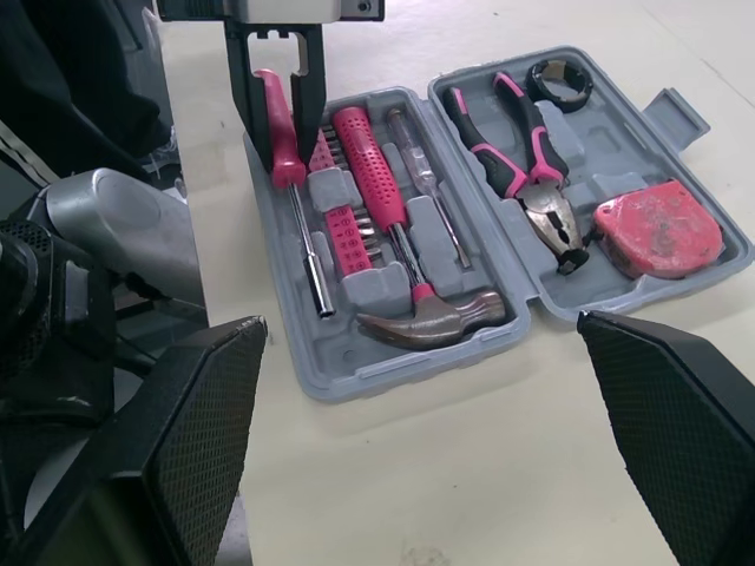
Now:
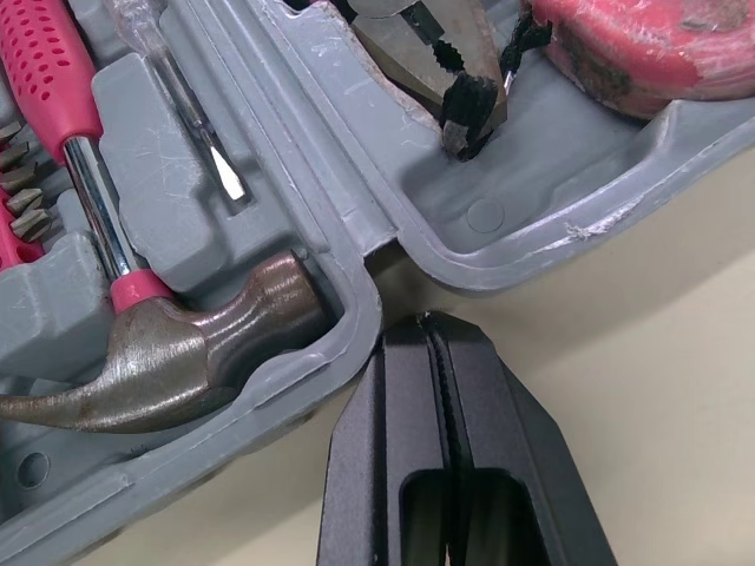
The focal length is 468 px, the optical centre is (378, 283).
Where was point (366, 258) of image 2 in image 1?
[527, 300]
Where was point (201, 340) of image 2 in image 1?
[458, 315]
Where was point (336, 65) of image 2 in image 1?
[518, 226]
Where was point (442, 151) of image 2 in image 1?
[557, 270]
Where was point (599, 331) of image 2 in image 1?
hidden
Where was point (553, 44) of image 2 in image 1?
[603, 241]
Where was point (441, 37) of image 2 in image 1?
[562, 227]
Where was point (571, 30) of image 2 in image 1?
[611, 239]
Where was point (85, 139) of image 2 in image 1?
[399, 224]
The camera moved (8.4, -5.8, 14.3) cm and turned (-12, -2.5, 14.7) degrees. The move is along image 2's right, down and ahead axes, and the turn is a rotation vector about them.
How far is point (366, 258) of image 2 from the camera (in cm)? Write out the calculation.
In image 1: (527, 300)
Lens distortion: small
Corrected for the turn = (527, 300) rotated by (12, 2.5, -14.7) degrees = (540, 159)
Shift in x = 540 - 366 = 174 px
Pixels from centre = 540 - 378 = 162 px
Depth = (focal length × move right - pixels from centre × move ahead) / shift = (468 × 8.4 - 162 × 14.3) / 174 = (3931.2 - 2316.6) / 174 = 1614.6 / 174 = 9.3 cm
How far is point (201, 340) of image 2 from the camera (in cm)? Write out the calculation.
In image 1: (458, 315)
Lens distortion: small
Corrected for the turn = (458, 315) rotated by (12, 2.5, -14.7) degrees = (473, 193)
Shift in x = 473 - 201 = 272 px
Pixels from centre = 473 - 378 = 95 px
Depth = (focal length × move right - pixels from centre × move ahead) / shift = (468 × 8.4 - 95 × 14.3) / 272 = (3931.2 - 1358.5) / 272 = 2572.7 / 272 = 9.5 cm
